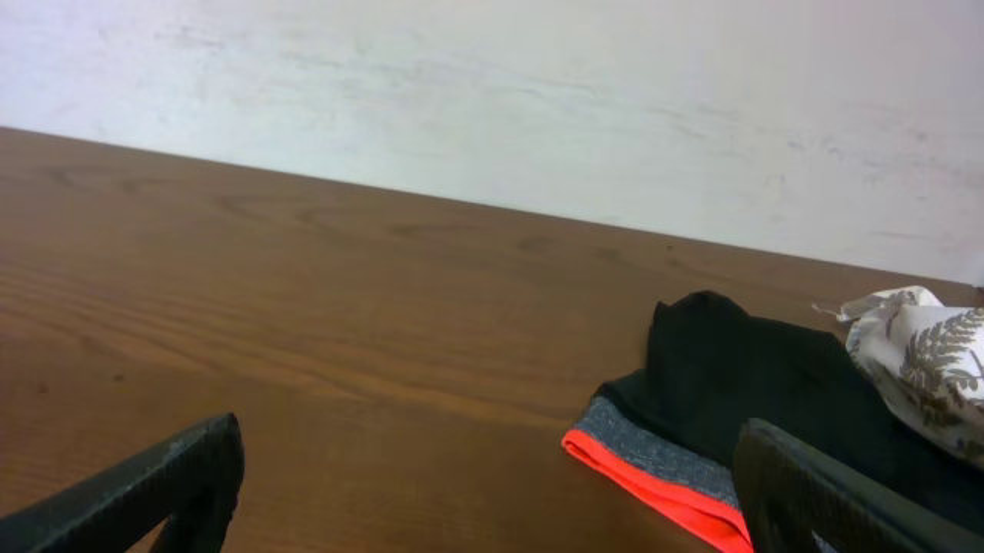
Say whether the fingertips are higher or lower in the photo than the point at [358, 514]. higher
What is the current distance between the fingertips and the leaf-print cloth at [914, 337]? roughly 0.347 m
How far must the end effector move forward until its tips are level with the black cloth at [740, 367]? roughly 0.228 m
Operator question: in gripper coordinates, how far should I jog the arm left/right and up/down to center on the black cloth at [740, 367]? right 0.181 m, down 0.139 m
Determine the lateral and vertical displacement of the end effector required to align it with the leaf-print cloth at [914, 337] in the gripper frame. right 0.269 m, down 0.095 m
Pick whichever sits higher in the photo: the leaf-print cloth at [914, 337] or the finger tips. the leaf-print cloth at [914, 337]
